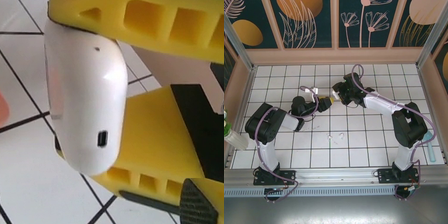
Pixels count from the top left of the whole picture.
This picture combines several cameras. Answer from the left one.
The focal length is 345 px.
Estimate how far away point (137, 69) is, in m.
0.619
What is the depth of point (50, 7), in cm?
10.3
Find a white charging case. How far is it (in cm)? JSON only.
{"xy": [88, 95], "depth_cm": 9.5}
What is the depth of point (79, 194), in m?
0.290
